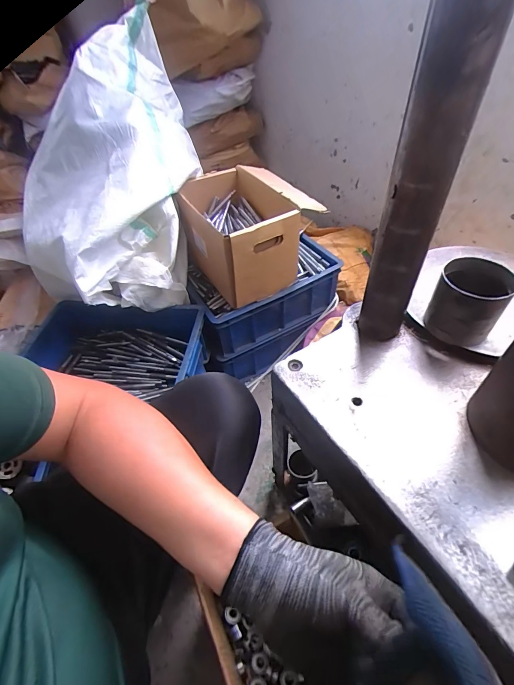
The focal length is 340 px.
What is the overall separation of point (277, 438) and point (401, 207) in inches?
16.78

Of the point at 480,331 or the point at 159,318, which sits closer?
the point at 480,331

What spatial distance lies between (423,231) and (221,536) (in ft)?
1.263

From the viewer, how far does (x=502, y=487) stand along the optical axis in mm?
383

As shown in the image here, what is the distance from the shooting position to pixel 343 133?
112.1 centimetres

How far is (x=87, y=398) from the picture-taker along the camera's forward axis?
0.353 metres

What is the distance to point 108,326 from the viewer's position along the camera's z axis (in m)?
0.877

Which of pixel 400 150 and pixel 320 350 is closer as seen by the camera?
pixel 400 150

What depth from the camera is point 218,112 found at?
1257 millimetres

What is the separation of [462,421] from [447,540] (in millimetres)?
146

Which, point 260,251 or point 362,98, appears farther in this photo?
point 362,98

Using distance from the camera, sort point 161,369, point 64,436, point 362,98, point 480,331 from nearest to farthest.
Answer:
point 64,436, point 480,331, point 161,369, point 362,98

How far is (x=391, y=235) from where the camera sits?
41.5cm

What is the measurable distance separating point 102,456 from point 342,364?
1.087ft

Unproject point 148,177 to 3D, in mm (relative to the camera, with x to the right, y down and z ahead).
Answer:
(-242, -369, 750)

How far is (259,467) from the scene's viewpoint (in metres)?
0.850

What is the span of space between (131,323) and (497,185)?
0.961 metres

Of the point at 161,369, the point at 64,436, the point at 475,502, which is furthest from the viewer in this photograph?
the point at 161,369

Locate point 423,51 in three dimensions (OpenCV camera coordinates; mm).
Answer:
(148, -259, 302)

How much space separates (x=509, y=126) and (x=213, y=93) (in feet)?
2.954

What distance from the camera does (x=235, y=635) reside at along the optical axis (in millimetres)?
599

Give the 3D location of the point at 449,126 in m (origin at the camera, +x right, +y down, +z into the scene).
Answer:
(0.176, -0.200, 0.314)

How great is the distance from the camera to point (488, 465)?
1.308 feet
